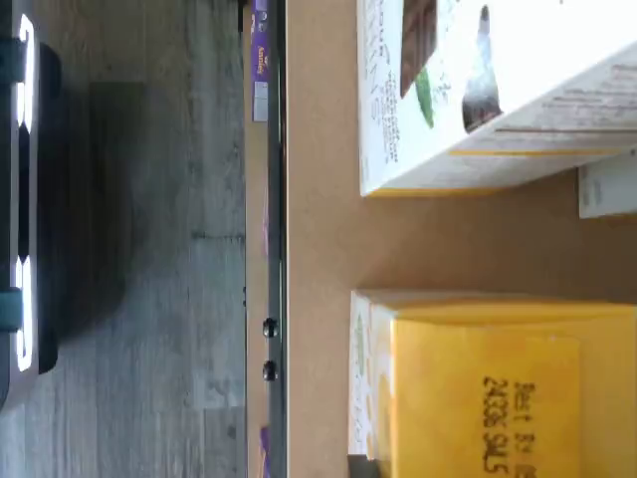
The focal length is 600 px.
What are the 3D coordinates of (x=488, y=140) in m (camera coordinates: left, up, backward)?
(-0.036, 0.024, -0.135)

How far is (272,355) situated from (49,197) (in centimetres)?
75.0

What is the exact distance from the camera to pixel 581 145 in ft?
0.47

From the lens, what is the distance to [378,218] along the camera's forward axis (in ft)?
0.79

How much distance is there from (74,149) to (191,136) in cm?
17.6

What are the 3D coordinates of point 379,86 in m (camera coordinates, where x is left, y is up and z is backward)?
(-0.018, 0.054, -0.199)

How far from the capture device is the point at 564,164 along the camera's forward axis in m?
0.17

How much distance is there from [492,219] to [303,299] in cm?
8.5

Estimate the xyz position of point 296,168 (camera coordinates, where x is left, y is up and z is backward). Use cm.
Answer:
(1.2, 3.2, -23.8)

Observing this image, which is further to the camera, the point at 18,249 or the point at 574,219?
the point at 18,249

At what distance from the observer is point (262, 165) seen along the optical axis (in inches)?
35.43

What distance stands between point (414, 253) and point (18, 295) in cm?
46.6

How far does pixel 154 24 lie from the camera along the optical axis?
0.95 m

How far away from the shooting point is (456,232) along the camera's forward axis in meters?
0.25

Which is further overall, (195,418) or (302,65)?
(195,418)

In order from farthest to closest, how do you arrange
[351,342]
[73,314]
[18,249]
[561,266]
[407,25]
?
[73,314]
[18,249]
[561,266]
[351,342]
[407,25]

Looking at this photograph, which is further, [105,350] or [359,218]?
[105,350]

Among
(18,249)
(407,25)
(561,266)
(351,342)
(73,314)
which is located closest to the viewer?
(407,25)

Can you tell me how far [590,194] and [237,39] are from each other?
829 mm

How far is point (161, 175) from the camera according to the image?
94.2 cm

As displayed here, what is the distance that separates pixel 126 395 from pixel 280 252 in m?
0.76

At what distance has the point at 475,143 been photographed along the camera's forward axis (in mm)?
138

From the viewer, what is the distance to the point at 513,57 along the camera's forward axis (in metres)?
0.11
